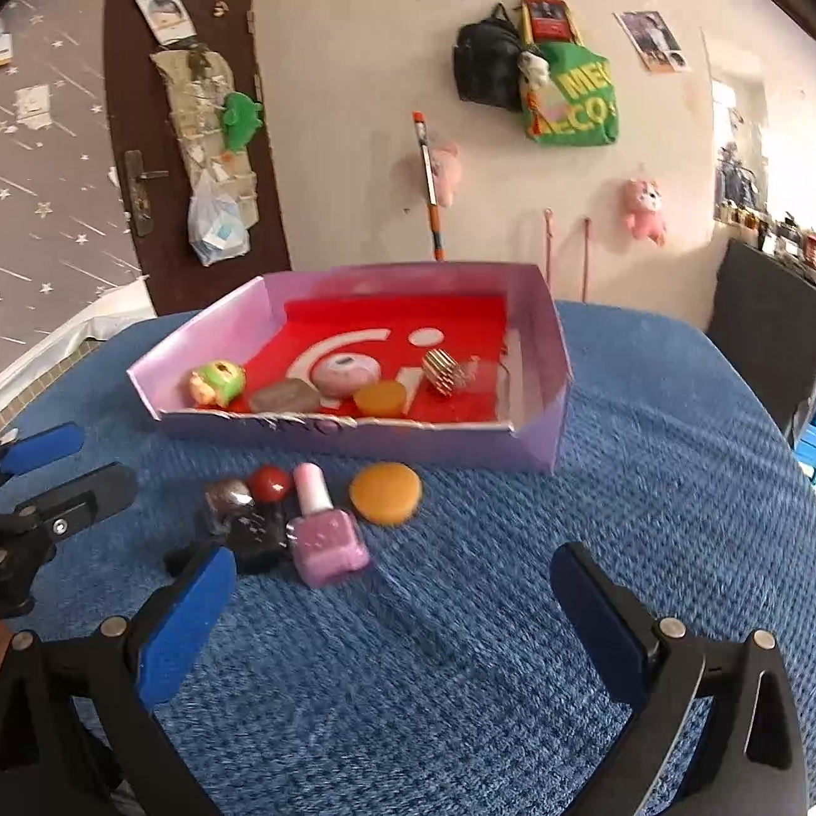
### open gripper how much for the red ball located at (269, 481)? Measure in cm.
2.5 cm

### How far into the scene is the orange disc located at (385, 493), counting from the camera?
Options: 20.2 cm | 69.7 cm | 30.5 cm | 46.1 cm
20.2 cm

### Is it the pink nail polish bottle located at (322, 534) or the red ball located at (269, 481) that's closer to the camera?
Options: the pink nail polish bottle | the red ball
the pink nail polish bottle

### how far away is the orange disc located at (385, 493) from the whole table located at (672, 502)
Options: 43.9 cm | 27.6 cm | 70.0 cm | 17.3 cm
17.3 cm

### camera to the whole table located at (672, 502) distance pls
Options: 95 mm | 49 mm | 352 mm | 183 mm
183 mm

